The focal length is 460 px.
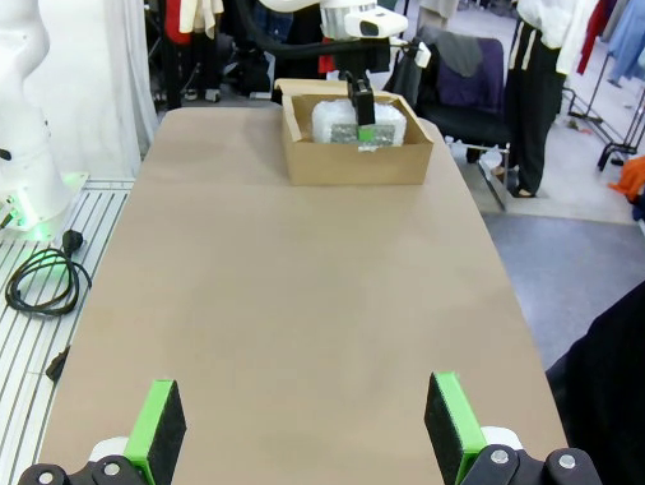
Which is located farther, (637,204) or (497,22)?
(497,22)

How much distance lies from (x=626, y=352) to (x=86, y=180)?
1074mm

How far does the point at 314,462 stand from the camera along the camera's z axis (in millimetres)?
434

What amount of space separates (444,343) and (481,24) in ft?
15.186

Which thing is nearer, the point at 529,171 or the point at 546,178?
the point at 529,171

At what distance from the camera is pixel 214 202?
731 millimetres

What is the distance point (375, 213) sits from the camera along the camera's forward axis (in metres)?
0.746

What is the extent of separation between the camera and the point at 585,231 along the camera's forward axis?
2315mm

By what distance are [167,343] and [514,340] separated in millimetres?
444

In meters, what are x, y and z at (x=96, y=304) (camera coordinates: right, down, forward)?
(-0.294, 0.079, 0.552)

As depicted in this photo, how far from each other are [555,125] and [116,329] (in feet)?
11.996

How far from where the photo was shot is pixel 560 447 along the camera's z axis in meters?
0.459

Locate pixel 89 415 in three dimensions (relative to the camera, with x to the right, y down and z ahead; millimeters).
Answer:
(-252, 188, 438)

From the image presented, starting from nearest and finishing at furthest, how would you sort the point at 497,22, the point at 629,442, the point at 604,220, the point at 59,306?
the point at 629,442 → the point at 59,306 → the point at 604,220 → the point at 497,22

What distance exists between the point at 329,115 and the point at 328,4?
0.591 feet

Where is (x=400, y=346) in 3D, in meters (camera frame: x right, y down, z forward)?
(0.097, 0.126, 0.554)

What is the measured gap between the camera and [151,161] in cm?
80.1

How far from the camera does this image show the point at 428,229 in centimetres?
72.8

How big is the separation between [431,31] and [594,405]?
2.189m

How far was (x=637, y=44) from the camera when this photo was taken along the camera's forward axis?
2.514 m

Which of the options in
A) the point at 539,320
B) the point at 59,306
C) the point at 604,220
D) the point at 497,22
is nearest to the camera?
the point at 59,306

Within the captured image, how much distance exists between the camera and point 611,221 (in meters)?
2.428

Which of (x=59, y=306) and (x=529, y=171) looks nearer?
(x=59, y=306)
